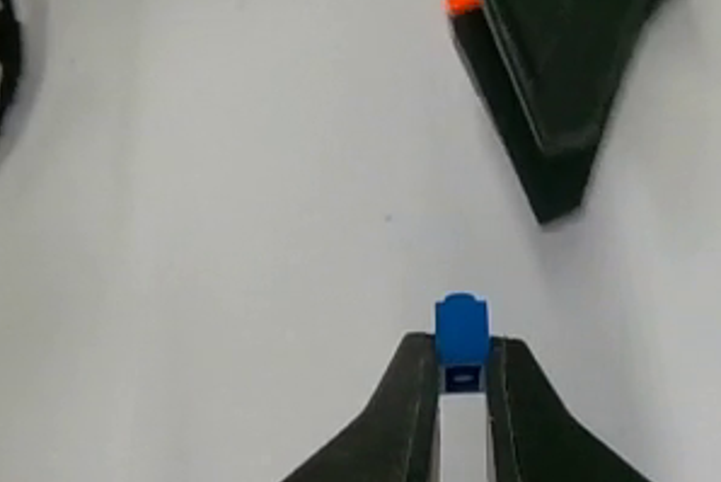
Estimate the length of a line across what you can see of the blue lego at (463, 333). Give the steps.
Physical size ≈ 1.5 cm
Edges: (463, 294), (463, 391)
Size in the image = 391 - 294 = 97 px
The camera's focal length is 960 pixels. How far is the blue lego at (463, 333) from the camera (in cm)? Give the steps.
Distance from the camera = focal length * physical size / size in the image = 960 * 1.5 / 97 = 14.8 cm
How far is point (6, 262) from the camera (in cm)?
41.8
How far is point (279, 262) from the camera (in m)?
0.395
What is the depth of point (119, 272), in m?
0.406
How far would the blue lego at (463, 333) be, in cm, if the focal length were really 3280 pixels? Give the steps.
Distance from the camera = focal length * physical size / size in the image = 3280 * 1.5 / 97 = 50.7 cm
